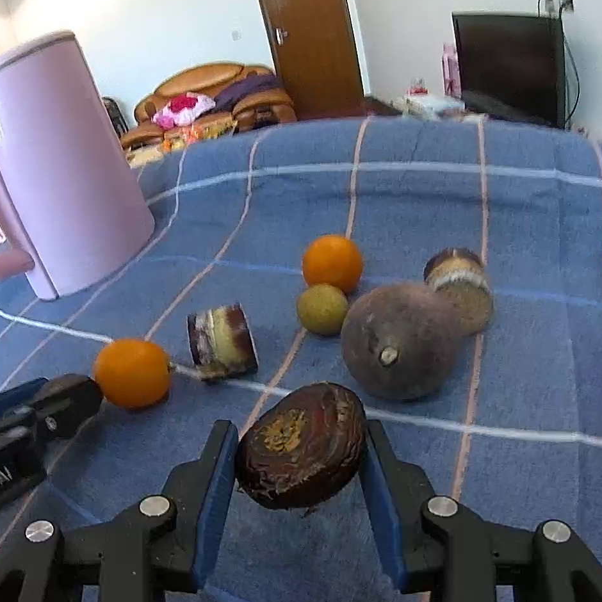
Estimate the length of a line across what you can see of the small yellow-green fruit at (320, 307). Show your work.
True size ≈ 2.6 cm
Endpoints: (311, 334), (329, 286)
Size in pixels = sqrt((329 - 311)^2 + (334 - 286)^2) = 51 px
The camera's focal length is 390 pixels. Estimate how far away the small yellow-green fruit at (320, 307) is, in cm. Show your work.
Distance = focal length * true size / size in pixels = 390 * 2.6 / 51 = 19.9 cm
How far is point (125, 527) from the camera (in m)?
0.069
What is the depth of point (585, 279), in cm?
18.7
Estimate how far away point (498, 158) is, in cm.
22.0
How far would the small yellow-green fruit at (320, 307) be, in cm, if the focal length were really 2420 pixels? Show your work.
Distance = focal length * true size / size in pixels = 2420 * 2.6 / 51 = 123.4 cm
